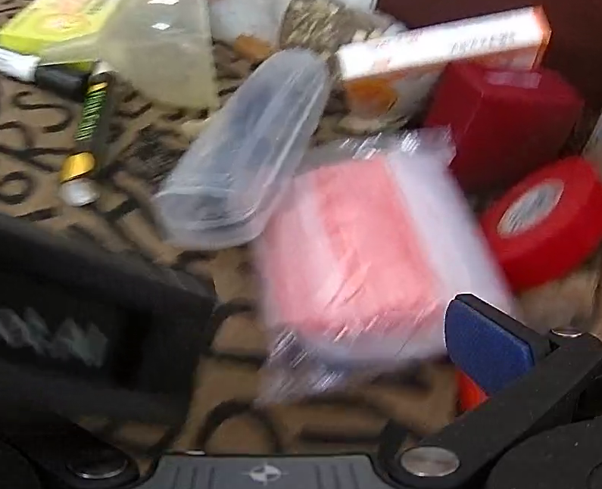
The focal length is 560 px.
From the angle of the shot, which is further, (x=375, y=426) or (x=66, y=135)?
(x=66, y=135)

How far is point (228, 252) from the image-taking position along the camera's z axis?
239 millimetres

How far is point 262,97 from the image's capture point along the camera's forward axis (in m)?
0.277

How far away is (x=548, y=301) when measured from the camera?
0.219 meters

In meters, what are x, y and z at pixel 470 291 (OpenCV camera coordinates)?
(0.062, 0.018, 0.201)

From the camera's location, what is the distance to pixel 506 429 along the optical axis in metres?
0.069

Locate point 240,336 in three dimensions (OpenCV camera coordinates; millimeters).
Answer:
(-22, 35, 211)

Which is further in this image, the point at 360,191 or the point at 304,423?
the point at 360,191

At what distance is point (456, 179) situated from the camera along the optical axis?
29.1cm

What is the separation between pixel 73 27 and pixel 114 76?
5.9 centimetres

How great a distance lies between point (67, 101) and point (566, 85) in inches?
11.11

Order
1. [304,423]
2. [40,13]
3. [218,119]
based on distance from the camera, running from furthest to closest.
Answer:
[40,13]
[218,119]
[304,423]

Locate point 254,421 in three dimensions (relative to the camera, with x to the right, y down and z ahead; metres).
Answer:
(-0.015, 0.061, 0.187)

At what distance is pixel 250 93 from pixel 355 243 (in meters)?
0.109

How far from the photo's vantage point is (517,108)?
0.265 meters

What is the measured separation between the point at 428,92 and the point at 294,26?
0.354 feet

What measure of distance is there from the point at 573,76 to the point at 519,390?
31.0 cm

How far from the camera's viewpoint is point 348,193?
0.239 meters

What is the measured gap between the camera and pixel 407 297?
19.7cm

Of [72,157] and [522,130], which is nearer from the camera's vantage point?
[72,157]

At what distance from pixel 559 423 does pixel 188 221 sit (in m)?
0.167

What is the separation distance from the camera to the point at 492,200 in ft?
0.982

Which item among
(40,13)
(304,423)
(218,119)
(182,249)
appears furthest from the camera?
(40,13)
